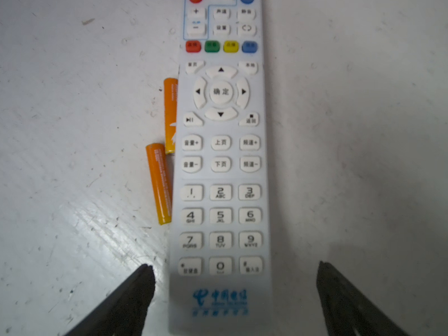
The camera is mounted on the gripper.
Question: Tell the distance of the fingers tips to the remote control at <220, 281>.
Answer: 0.008 m.

